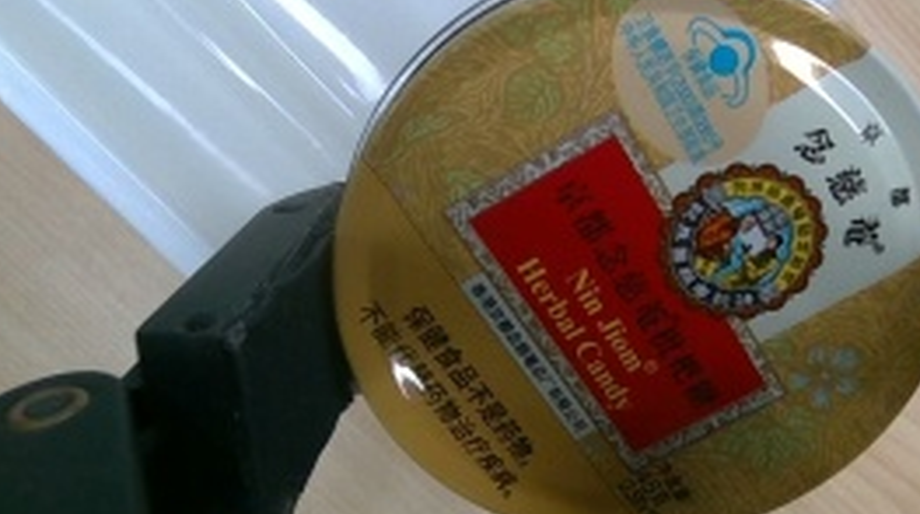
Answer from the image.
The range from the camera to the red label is 79 mm.
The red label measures 14 mm across.
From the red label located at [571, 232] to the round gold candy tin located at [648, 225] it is 8 mm.
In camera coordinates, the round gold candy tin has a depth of 79 mm.
